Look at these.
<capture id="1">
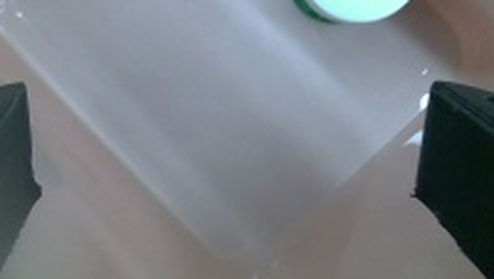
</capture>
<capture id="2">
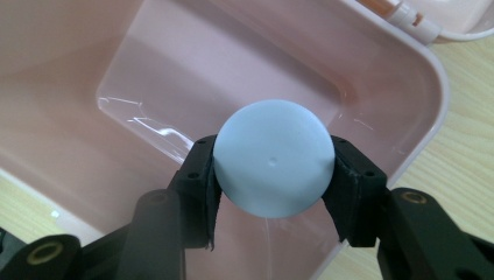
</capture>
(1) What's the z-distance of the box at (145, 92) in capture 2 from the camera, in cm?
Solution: Its depth is about 24.2 centimetres.
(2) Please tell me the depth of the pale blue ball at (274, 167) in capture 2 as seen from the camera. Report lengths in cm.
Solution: Maybe 8.2 centimetres.
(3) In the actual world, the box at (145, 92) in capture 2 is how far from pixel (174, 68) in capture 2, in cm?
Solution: Close to 3.7 centimetres.
